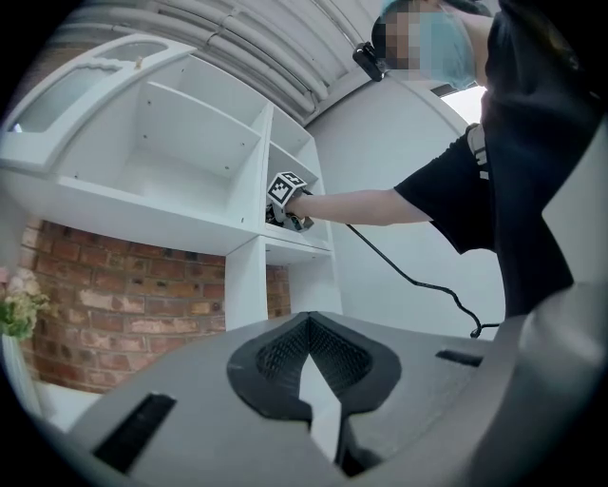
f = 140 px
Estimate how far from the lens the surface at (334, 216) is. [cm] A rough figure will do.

I'd say 34 centimeters.

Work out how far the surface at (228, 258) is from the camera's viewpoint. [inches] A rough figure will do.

The depth is 16 inches.

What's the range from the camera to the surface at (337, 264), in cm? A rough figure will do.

About 85 centimeters from the camera.

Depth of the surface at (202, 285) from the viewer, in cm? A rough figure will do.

Maybe 42 centimeters.

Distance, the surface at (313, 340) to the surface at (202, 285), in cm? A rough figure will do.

About 49 centimeters apart.

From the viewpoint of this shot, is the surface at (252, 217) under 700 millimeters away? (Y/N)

Y.

